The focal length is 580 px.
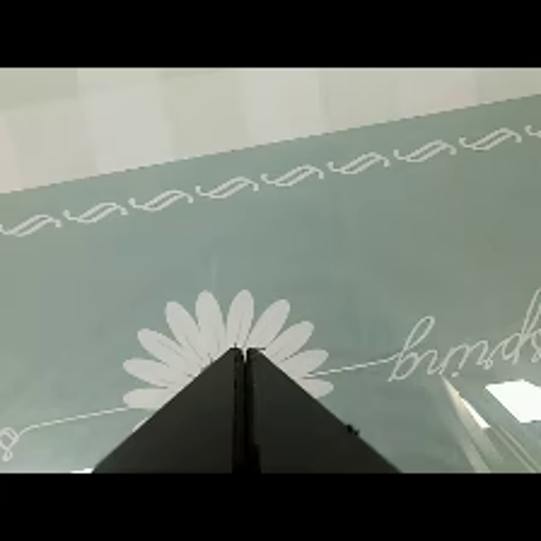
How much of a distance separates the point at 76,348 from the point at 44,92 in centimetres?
13.8

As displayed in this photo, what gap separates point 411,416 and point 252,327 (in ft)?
0.377

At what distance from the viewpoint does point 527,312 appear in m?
0.339

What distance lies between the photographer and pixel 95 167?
0.983 feet

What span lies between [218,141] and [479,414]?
0.745 feet

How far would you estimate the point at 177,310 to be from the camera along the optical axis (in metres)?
0.325

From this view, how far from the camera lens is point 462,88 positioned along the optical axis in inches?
11.83

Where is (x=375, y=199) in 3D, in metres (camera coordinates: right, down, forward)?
(0.067, -0.044, 0.315)

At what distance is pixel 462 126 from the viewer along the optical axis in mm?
306

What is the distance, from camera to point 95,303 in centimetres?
32.0

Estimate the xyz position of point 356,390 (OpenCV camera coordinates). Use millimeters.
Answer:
(62, 66, 347)

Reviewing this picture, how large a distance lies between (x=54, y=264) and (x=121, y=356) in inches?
2.51

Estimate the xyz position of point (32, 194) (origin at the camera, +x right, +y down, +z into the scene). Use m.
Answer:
(-0.114, -0.045, 0.301)

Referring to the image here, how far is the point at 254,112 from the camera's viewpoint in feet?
0.976

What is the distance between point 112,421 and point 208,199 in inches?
5.65

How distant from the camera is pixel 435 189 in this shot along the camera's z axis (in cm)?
31.5

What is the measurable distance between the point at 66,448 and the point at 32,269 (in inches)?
4.36

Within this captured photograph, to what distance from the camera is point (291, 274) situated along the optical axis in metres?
0.324
